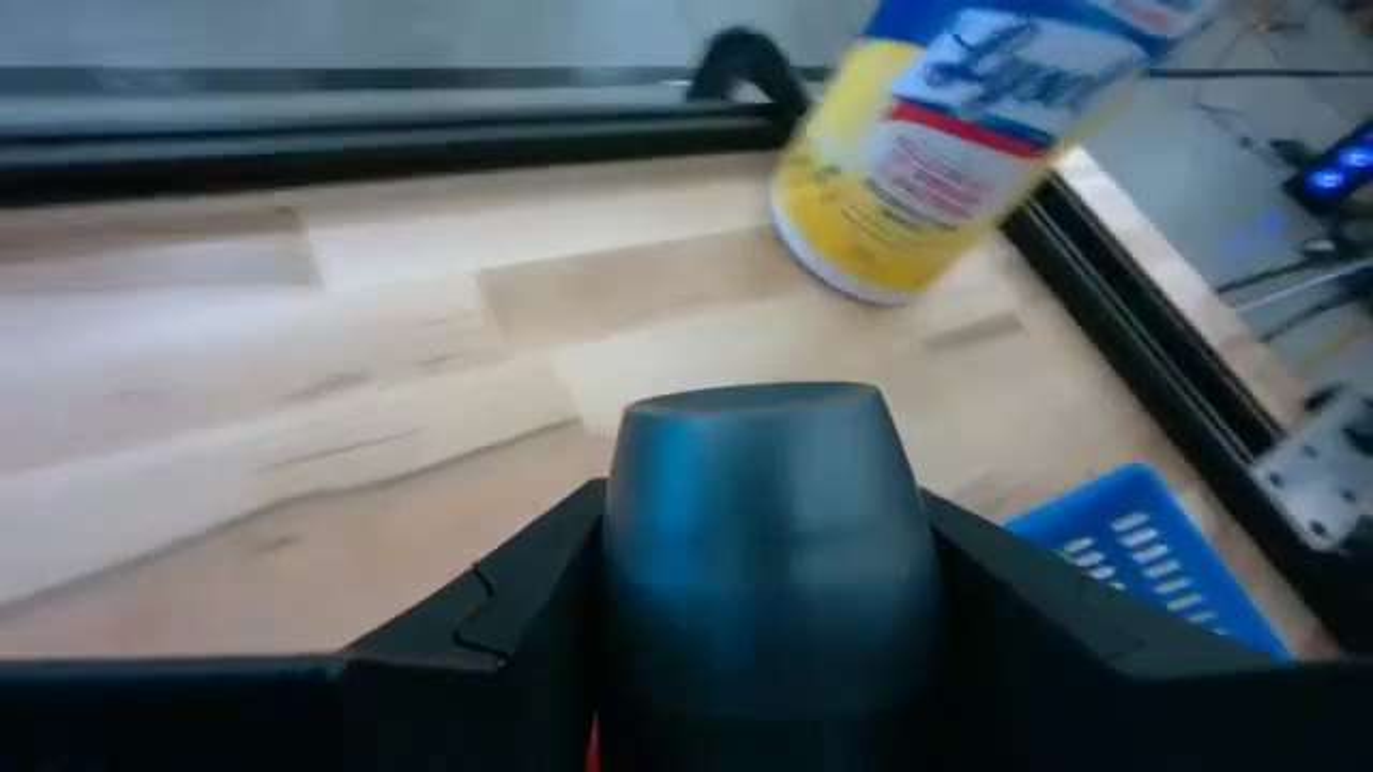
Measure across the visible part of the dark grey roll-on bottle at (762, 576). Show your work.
Actual size ≈ 3.9 cm
Edge pixels: (603, 576), (938, 576)
Apparent size = 938 − 603 = 335 px
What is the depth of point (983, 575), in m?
0.077
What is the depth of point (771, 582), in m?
0.072
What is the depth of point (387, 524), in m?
0.248
